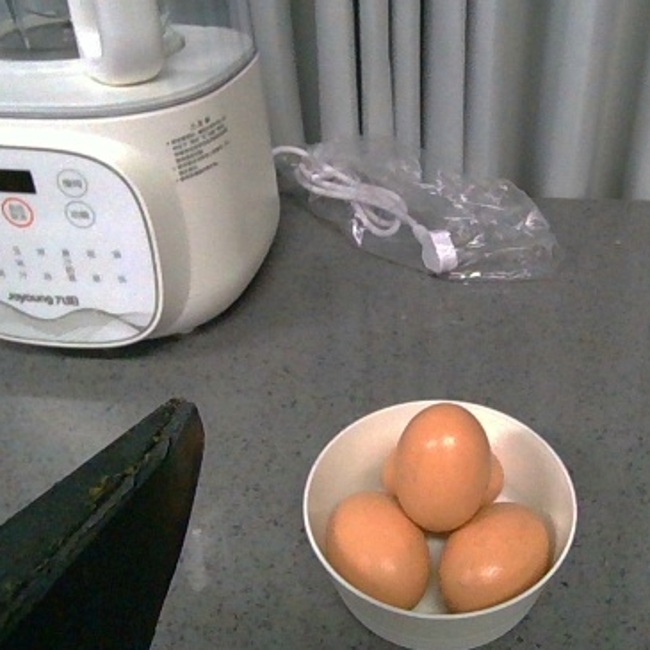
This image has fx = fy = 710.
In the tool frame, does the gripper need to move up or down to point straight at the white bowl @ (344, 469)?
down
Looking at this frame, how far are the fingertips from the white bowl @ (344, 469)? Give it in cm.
25
